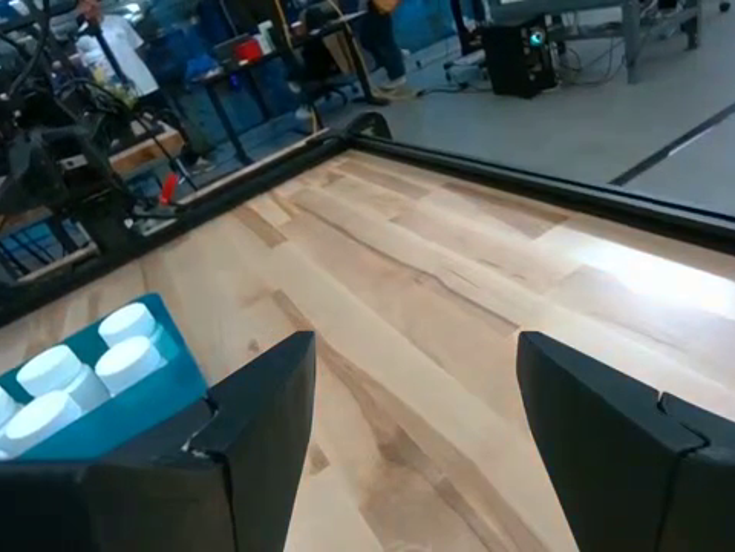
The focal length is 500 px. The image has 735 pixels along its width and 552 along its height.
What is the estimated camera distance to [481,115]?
3.544 m

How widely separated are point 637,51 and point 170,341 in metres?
3.529

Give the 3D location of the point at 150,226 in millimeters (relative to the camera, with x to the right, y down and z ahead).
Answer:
(-313, -72, 727)

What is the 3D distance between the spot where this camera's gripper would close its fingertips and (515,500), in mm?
156

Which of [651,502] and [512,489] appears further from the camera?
[512,489]

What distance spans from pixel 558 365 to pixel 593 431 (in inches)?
0.53

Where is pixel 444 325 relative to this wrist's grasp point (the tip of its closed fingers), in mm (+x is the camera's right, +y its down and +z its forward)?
(41, 17, 241)

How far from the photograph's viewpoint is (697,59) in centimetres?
304.5

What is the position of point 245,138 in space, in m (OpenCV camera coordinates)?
(-1.294, -1.459, 5.343)

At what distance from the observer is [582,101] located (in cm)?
309.8

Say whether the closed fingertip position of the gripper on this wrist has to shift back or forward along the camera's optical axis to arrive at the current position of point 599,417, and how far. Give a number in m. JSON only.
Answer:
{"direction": "back", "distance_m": 0.035}

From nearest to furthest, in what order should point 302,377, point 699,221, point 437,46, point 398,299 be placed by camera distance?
point 302,377 → point 699,221 → point 398,299 → point 437,46

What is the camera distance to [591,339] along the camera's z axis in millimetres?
293

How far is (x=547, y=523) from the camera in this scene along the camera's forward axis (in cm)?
21.4

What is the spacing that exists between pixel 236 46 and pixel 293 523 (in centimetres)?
464.5

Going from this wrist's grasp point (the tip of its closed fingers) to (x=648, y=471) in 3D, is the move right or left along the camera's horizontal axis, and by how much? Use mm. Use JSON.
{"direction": "right", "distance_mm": 23}

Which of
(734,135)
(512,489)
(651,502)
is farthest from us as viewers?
(734,135)

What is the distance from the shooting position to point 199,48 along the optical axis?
4444 millimetres

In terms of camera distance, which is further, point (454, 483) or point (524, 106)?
point (524, 106)

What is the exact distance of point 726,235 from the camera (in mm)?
314

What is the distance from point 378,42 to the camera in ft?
16.157

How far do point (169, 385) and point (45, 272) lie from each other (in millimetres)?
526

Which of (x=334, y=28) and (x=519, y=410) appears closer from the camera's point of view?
(x=519, y=410)

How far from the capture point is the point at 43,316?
635mm

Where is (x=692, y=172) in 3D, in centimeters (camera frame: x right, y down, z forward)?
(136.5, -43.4, 204.3)

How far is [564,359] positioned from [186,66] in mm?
5102

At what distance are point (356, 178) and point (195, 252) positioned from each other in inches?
9.00
